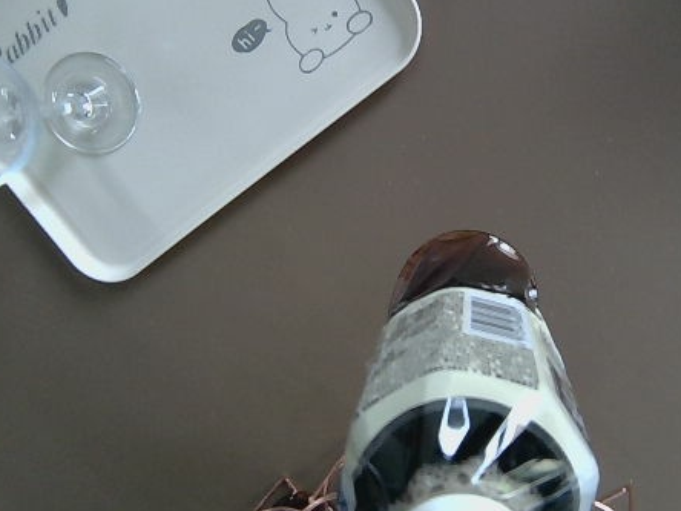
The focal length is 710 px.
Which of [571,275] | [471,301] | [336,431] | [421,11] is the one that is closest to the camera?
[471,301]

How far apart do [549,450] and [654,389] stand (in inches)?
15.39

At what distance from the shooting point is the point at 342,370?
1.754 feet

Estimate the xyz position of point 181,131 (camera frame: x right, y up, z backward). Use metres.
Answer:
(-0.111, 0.087, -0.503)

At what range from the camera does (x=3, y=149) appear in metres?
0.36

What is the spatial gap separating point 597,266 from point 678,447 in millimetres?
151

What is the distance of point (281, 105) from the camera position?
487 mm

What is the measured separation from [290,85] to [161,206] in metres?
0.13

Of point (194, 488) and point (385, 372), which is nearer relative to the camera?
point (385, 372)

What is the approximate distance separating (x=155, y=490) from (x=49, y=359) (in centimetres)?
13.2

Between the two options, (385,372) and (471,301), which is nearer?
(385,372)

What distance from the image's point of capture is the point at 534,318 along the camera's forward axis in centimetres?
21.4

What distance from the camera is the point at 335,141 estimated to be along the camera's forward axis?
0.49 meters

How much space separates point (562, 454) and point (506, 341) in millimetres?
33

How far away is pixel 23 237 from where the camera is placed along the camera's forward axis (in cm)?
54.5

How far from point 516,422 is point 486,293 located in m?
0.07

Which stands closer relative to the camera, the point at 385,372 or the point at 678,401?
the point at 385,372

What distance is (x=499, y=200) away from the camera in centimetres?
48.2

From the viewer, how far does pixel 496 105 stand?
0.47 meters

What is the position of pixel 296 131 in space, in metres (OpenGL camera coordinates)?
(-0.030, 0.086, -0.489)

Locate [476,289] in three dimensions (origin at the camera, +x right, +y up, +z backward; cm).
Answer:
(4.6, -1.1, -23.7)

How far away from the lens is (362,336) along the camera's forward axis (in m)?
0.53

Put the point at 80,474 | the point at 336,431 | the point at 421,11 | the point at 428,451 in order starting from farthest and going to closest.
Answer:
1. the point at 80,474
2. the point at 336,431
3. the point at 421,11
4. the point at 428,451
